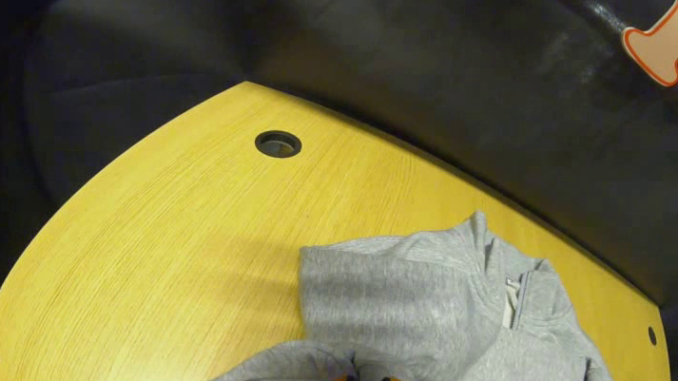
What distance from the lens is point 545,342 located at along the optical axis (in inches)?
8.43

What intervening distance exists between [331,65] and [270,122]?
0.11m

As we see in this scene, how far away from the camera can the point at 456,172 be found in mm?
417

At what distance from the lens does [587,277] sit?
0.37 metres

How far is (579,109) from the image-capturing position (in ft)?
0.83

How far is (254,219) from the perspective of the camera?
0.856 ft

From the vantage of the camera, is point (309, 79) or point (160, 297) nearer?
point (160, 297)

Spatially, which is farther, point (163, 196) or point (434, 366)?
point (163, 196)

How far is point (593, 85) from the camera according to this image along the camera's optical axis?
22.2 cm

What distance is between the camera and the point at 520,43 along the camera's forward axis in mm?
225

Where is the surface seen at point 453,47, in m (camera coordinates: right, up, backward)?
(0.103, 0.167, -0.257)

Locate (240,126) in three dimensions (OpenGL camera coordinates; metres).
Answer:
(-0.118, 0.091, -0.347)

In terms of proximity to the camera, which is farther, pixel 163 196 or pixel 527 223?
pixel 527 223

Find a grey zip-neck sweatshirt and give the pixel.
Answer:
(432, 316)

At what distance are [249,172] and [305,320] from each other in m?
0.18

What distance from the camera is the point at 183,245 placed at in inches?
8.58

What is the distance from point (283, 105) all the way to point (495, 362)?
418 mm

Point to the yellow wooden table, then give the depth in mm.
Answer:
(145, 268), 193 mm

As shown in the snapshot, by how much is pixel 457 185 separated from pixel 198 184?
0.32 metres
